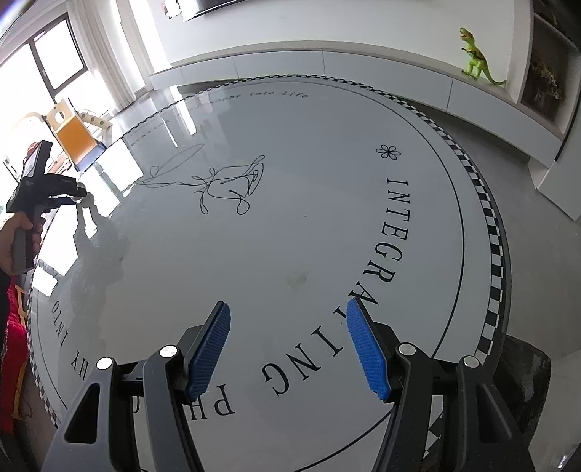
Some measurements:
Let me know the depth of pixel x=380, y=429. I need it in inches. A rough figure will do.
It's about 4 in away.
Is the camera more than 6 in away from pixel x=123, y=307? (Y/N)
Y
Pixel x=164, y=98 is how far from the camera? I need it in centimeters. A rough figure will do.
The camera is 220 cm from pixel x=164, y=98.
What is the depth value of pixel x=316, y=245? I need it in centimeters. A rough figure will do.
Approximately 20 cm.
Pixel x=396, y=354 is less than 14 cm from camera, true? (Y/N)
Y
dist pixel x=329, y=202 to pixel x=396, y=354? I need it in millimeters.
I'd say 173 mm.
